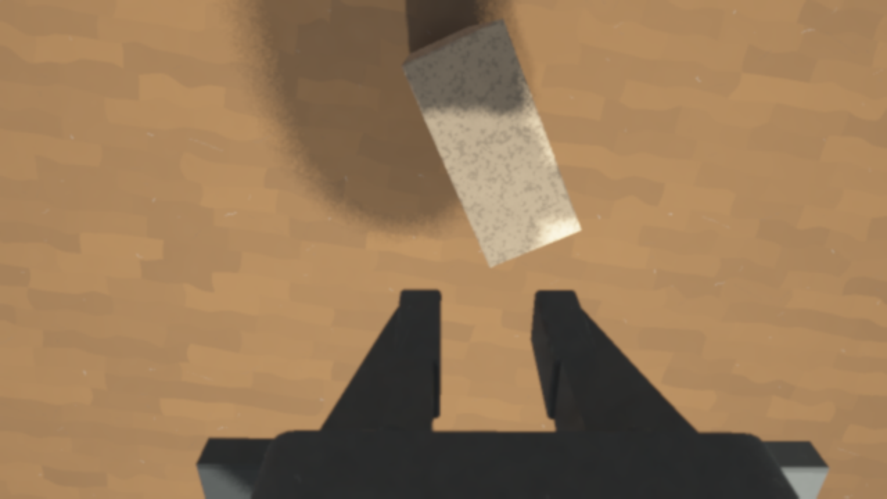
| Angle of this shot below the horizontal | 70° |
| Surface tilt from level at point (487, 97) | 0° |
